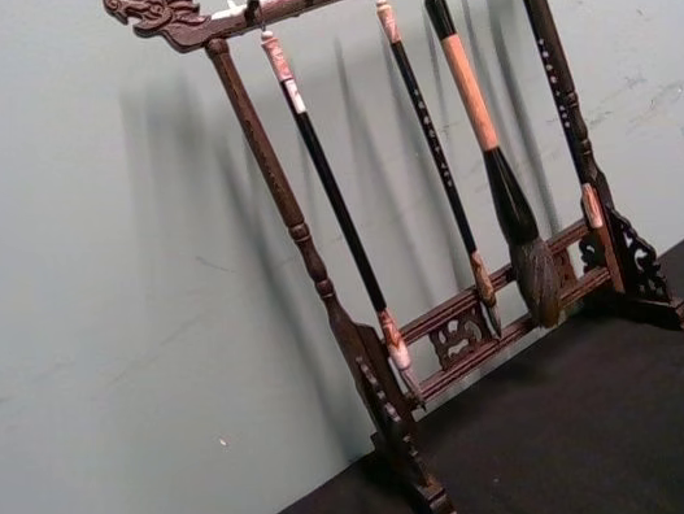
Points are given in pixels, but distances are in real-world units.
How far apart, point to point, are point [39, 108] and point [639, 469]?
44.0 centimetres
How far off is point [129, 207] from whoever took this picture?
34.7 centimetres
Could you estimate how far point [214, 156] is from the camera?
35.6 centimetres
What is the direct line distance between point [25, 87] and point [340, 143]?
20.4 centimetres
